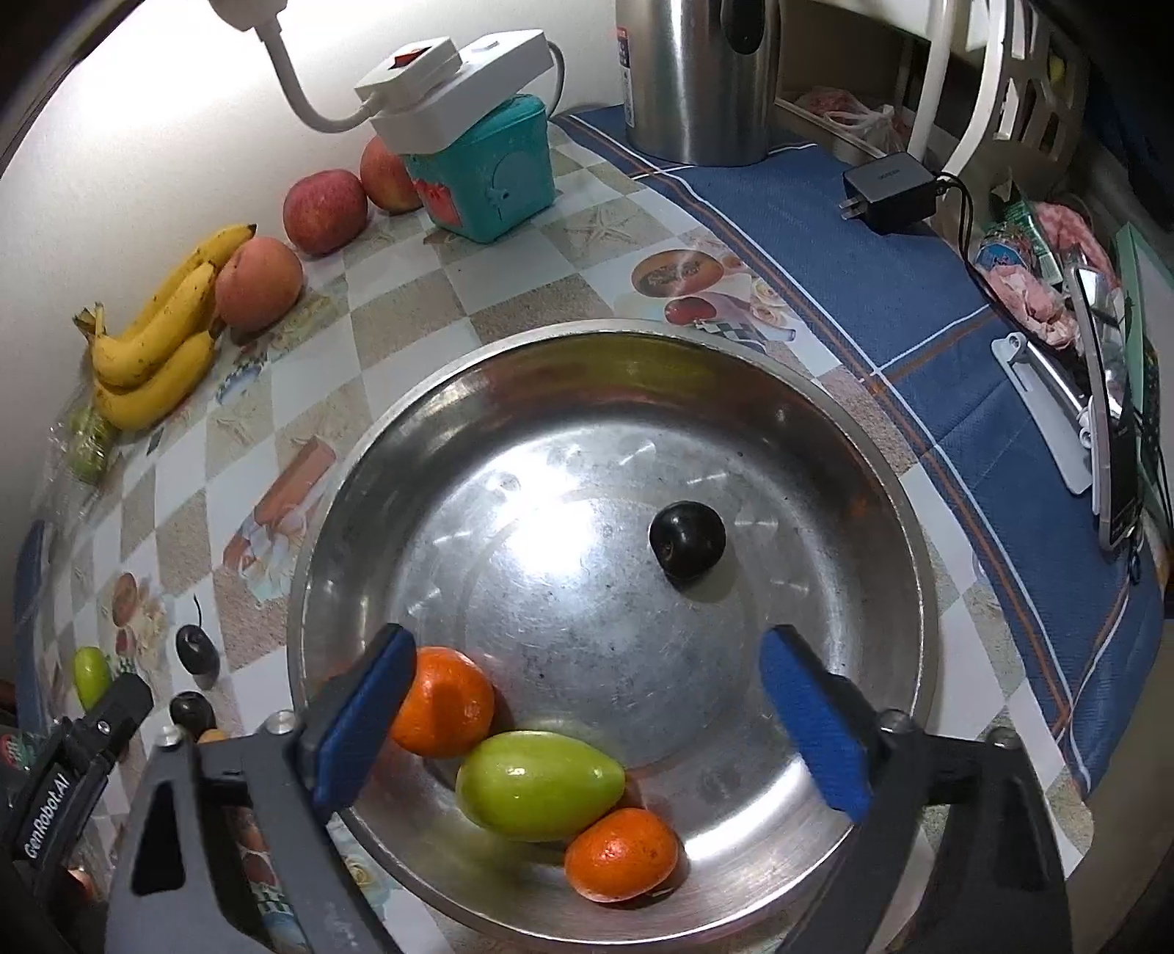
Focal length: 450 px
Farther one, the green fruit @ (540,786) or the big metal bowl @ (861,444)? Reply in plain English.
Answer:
The big metal bowl, it's more distant.
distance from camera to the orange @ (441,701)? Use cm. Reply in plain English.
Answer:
Roughly 12.6 cm from the viewpoint.
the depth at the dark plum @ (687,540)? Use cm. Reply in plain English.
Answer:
Its depth is about 14.7 cm.
